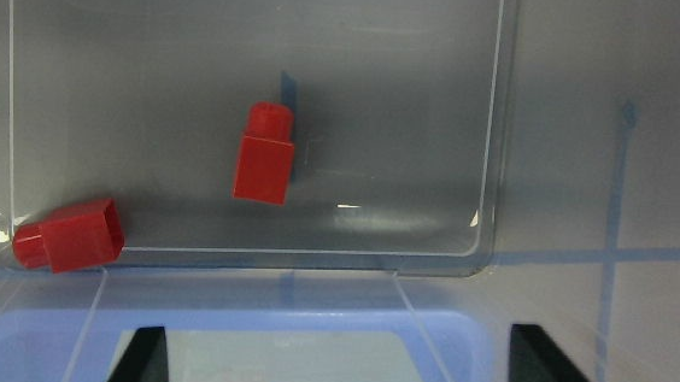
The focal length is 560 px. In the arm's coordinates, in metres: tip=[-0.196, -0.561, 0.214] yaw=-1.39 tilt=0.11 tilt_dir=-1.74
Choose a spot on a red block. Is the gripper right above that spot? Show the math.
Red block: at (81, 235)
Going straight down, the gripper lands at: (289, 189)
Gap right in the picture ≈ -0.119 m
Gap up in the picture ≈ -0.022 m
Picture right, in the arm's axes = (cos(yaw), sin(yaw)) = (cos(-1.39), sin(-1.39)) = (0.180, -0.984)
Picture up, in the arm's axes = (-sin(yaw), cos(yaw)) = (0.984, 0.180)
Move = gap right · picture right + gap up · picture up = -0.119 · (0.180, -0.984) + (-0.022) · (0.984, 0.180) = (-0.043, 0.113) m
Goal = tip + move = (-0.196, -0.561) + (-0.043, 0.113) = (-0.239, -0.448) m
Distance to move = √((-0.043)² + 0.113²) = 0.121 m
Lined up (within 0.02 m)? 0.121 ≥ 0.02, so no
